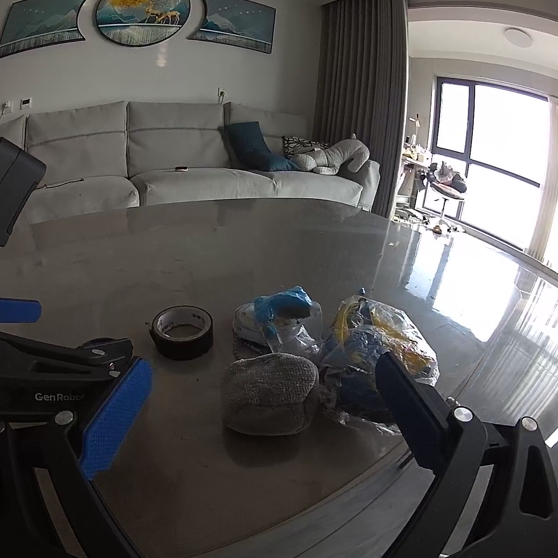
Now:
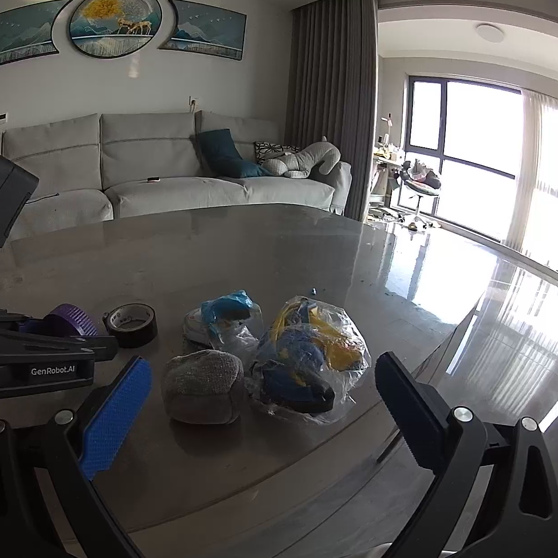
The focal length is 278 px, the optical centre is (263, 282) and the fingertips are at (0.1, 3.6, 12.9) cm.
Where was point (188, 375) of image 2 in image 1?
[260, 382]
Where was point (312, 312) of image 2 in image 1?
[373, 313]
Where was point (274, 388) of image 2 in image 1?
[352, 397]
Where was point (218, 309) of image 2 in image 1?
[276, 306]
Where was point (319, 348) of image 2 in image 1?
[390, 353]
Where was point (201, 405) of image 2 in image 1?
[272, 415]
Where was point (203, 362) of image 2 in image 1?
[276, 367]
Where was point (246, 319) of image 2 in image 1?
[305, 318]
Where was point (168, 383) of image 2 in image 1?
[235, 390]
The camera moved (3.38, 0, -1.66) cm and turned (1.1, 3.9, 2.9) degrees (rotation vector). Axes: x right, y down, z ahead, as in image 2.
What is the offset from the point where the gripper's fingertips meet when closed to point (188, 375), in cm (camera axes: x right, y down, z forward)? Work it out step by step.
Match in image 1: (260, 382)
Lens distortion: too large to triangulate
Depth by eye ~ 14.5 cm
Right of the camera ~ -4.2 cm
Down from the camera ~ 5.2 cm
From the fingertips = (right, down, depth) - fingertips = (-4.2, 5.2, 14.5) - (0.1, 3.6, 12.9) = (-4.3, 1.6, 1.6) cm
Between the fingers? no
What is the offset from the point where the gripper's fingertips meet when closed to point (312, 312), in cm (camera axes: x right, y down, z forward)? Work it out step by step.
Match in image 1: (373, 313)
Lens distortion: too large to triangulate
Depth by eye ~ 22.7 cm
Right of the camera = (x - centre x) * depth / focal length = (312 - 263) * 22.7 / 278 = 4.0 cm
Down from the camera = (y - centre y) * depth / focal length = (312 - 282) * 22.7 / 278 = 2.4 cm
From the fingertips = (right, down, depth) - fingertips = (4.0, 2.4, 22.7) - (0.1, 3.6, 12.9) = (3.9, -1.2, 9.8) cm
Between the fingers? no
